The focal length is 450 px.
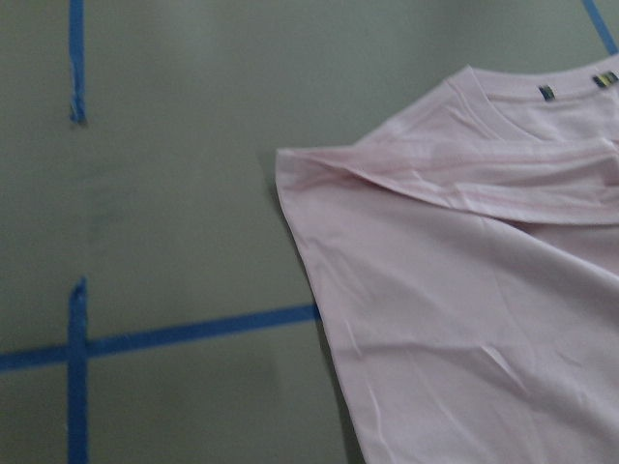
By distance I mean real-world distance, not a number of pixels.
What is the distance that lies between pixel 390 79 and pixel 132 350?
242 millimetres

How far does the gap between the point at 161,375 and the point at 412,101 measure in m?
0.238

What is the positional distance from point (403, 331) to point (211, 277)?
4.50 inches

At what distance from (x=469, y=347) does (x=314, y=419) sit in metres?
0.096

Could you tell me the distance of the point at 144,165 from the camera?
28.0cm

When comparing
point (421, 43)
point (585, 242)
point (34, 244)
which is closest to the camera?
point (34, 244)

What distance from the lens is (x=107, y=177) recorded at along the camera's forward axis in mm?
275

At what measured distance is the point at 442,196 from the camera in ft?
0.951

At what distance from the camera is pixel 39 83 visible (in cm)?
29.4

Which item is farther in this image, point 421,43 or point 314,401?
point 421,43

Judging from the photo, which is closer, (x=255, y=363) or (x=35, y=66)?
(x=255, y=363)

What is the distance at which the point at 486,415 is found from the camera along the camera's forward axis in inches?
9.62

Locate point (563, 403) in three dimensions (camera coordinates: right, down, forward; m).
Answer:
(0.141, 0.094, 0.250)

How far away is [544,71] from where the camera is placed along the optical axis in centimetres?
33.3

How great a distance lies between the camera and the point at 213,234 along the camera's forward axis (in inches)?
10.55

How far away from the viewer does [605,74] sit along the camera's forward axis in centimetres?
33.5

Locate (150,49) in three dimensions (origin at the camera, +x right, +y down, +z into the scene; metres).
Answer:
(-0.110, -0.128, 0.311)

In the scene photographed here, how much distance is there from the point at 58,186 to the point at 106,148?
0.120 feet

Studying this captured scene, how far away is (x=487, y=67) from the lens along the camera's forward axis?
330mm

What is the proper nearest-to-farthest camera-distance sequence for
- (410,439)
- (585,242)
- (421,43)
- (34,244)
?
1. (410,439)
2. (34,244)
3. (585,242)
4. (421,43)

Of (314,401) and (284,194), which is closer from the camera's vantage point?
(314,401)

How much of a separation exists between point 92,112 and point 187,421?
0.201 metres

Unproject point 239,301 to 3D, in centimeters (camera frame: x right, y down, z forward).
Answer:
(-4.0, 3.8, 25.6)
